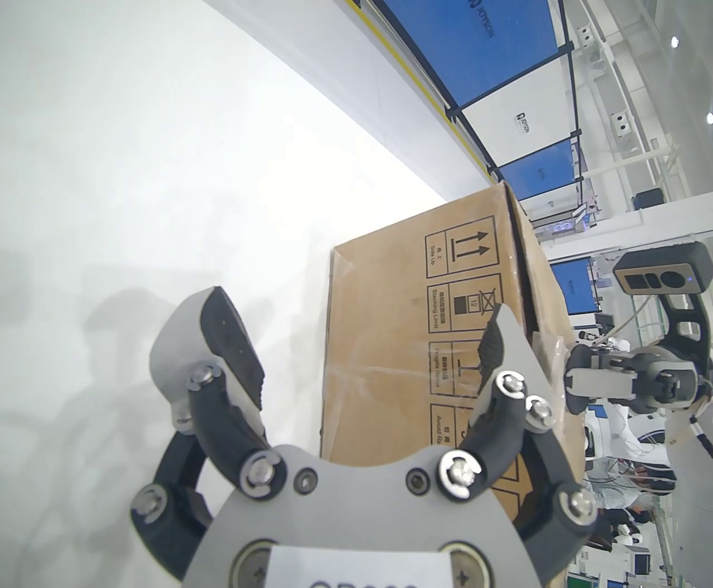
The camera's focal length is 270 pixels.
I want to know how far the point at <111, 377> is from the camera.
13.3 centimeters
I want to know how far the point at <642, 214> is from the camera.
541.2 centimeters
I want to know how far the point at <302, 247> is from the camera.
24.3 centimeters
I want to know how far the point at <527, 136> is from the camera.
312.0 centimeters
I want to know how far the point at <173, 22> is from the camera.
17.6 centimeters
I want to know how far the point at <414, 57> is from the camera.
214.2 centimeters
